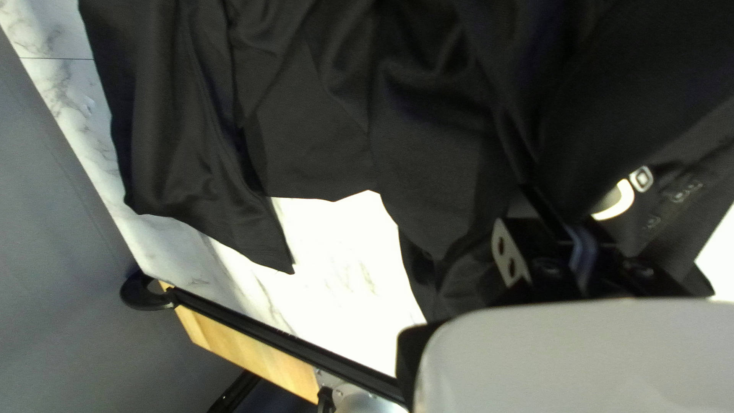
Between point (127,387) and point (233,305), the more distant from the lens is point (127,387).
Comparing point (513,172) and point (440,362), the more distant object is point (513,172).
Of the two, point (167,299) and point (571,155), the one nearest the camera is point (571,155).
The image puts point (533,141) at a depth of 16.7 centimetres.
